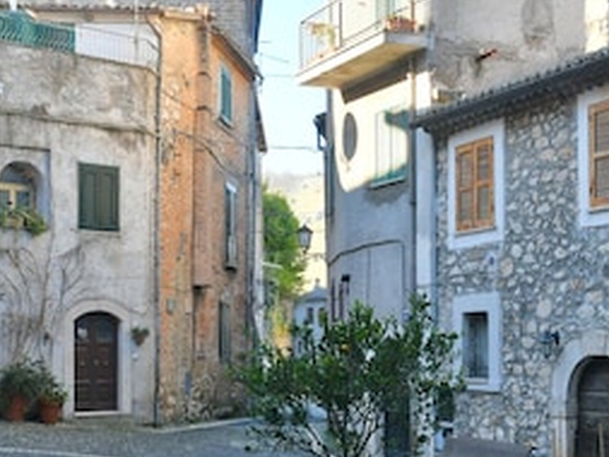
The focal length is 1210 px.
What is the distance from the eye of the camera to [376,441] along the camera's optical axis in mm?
20372

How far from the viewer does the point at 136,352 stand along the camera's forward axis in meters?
25.0

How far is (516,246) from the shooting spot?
16645 millimetres

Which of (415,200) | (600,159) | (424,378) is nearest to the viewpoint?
(424,378)

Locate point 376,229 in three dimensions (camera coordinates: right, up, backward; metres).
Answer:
(1.27, -0.02, -21.29)

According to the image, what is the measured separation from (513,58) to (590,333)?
7475 millimetres

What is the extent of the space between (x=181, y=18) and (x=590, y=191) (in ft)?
44.6

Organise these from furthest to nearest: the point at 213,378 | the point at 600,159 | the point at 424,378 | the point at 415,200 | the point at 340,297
1. the point at 213,378
2. the point at 340,297
3. the point at 415,200
4. the point at 600,159
5. the point at 424,378

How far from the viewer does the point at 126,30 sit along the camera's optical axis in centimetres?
2651

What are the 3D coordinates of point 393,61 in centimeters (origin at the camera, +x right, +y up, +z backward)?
(156, 293, -2123)

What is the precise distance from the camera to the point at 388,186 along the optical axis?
20.9 meters

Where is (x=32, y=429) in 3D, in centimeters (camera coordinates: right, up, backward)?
(-482, -356, -2132)

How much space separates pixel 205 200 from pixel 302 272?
26.8 metres

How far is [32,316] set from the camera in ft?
76.7

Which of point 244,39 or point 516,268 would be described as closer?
point 516,268

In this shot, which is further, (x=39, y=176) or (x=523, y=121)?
(x=39, y=176)

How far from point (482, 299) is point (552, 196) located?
2166 millimetres

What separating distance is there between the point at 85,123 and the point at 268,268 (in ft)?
90.0

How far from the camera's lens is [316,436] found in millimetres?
8569

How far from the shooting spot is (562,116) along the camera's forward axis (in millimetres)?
15673

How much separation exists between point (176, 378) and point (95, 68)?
6828 millimetres

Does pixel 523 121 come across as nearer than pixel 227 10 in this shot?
Yes

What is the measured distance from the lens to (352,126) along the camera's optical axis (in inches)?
899
